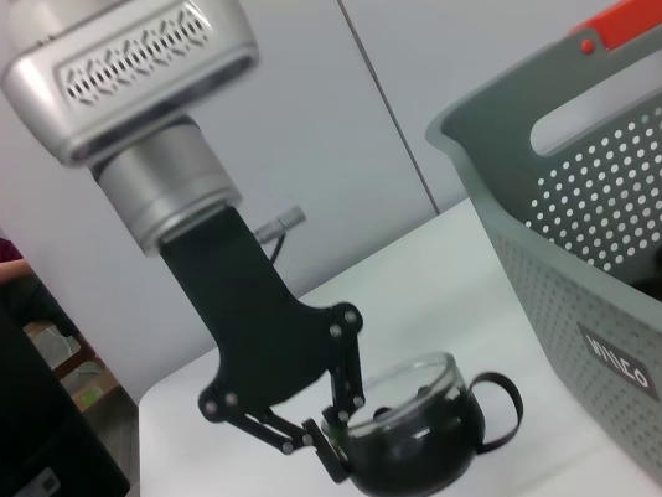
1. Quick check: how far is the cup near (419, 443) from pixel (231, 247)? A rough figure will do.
131 mm
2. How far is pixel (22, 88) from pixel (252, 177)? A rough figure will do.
448 mm
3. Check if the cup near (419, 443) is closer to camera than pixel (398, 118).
yes
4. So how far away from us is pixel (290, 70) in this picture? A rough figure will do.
732 mm
